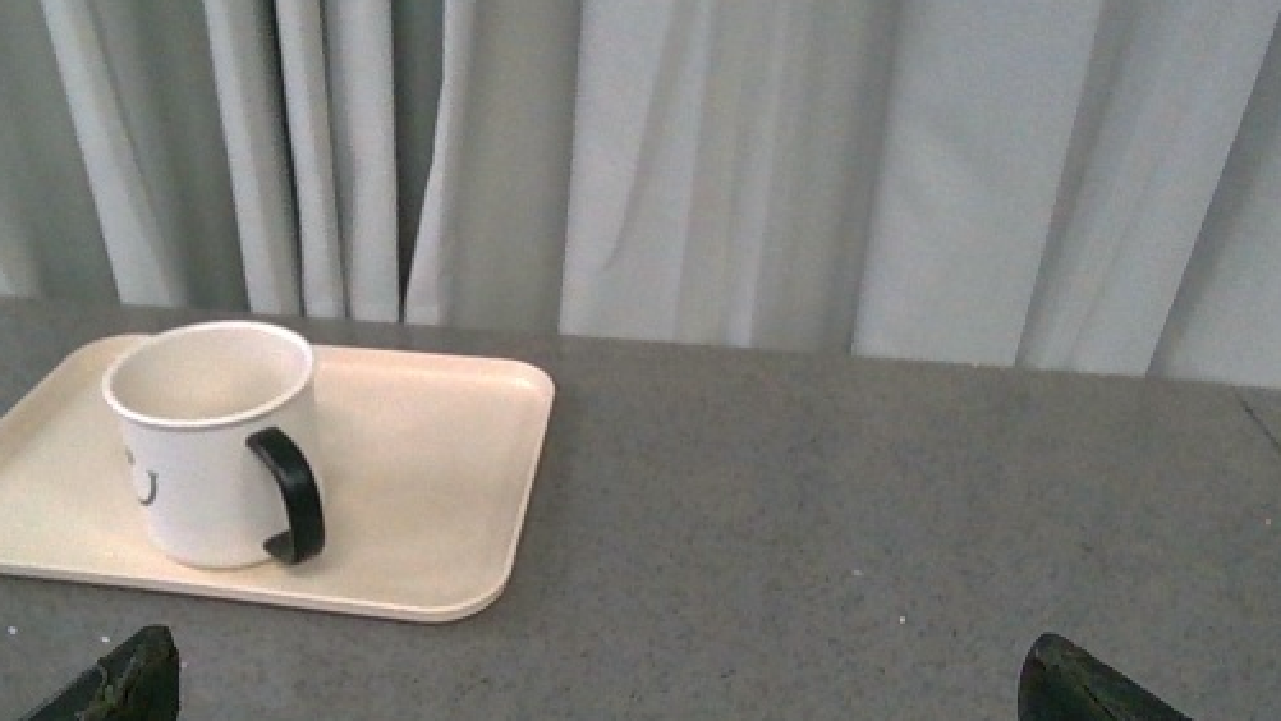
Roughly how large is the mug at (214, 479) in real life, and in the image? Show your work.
Actual size ≈ 12.0 cm
Opposite edges: (207, 324), (219, 566)
Size in the image = √((219 − 207)² + (566 − 324)²) = 242 px
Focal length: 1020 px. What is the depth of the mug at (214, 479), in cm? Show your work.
Depth = focal length × actual size ÷ size in the image = 1020 × 12.0 ÷ 242 = 50.6 cm
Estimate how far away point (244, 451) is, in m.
0.44
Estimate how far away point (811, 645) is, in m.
0.44
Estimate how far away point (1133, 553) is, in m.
0.49
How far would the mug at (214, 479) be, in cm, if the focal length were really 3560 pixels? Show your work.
Depth = focal length × actual size ÷ size in the image = 3560 × 12.0 ÷ 242 = 176.5 cm
